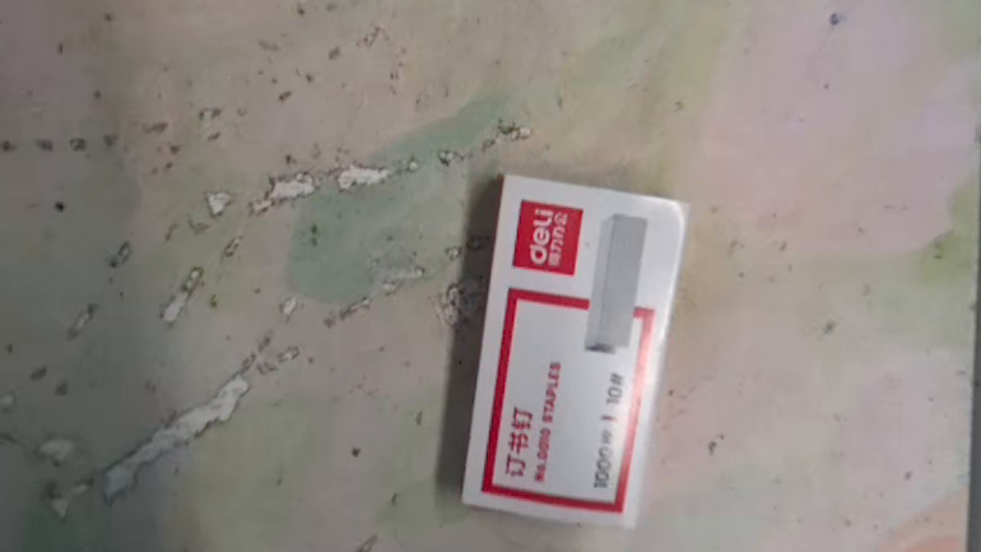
The estimated depth of the box from the camera is 138 mm.
The real-world width of the box is close to 29 mm.
